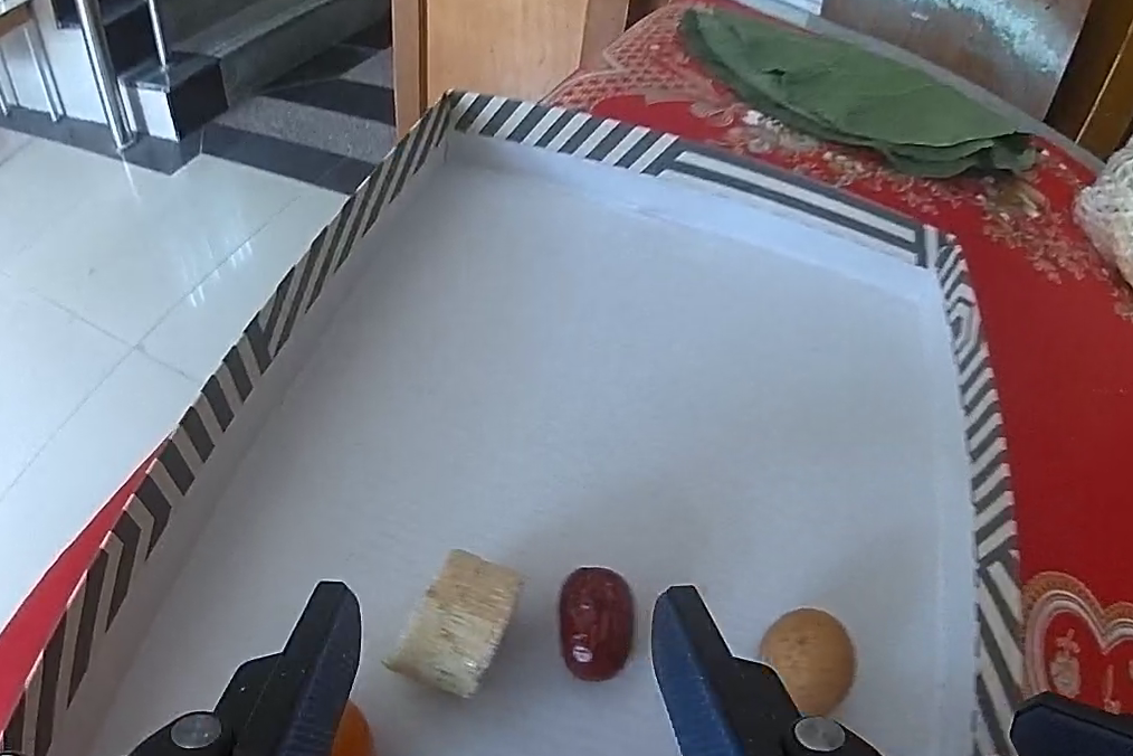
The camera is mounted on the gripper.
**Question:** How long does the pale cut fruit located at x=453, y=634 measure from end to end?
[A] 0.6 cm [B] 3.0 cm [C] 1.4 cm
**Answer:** [B]

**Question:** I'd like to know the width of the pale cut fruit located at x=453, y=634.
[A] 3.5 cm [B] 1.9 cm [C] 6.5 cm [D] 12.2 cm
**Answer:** [B]

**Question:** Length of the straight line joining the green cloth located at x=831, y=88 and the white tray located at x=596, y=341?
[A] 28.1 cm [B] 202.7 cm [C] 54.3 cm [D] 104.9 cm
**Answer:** [A]

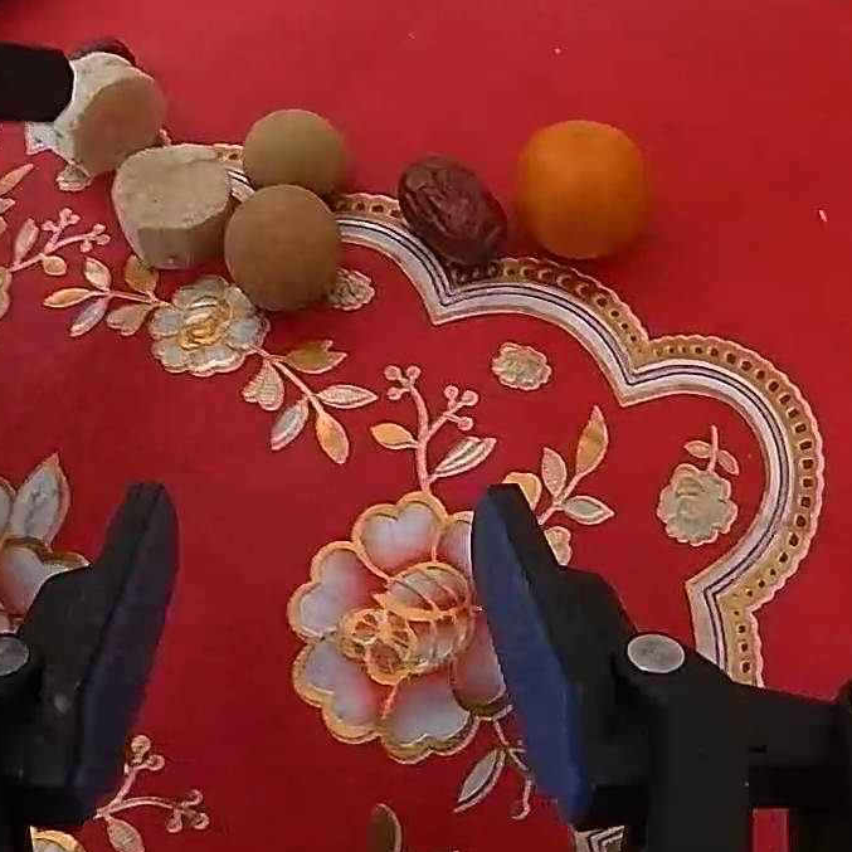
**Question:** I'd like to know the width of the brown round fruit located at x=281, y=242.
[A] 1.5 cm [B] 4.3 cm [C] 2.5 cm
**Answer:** [C]

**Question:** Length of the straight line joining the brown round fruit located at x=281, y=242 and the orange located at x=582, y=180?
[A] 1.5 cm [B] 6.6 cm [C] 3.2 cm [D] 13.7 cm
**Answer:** [B]

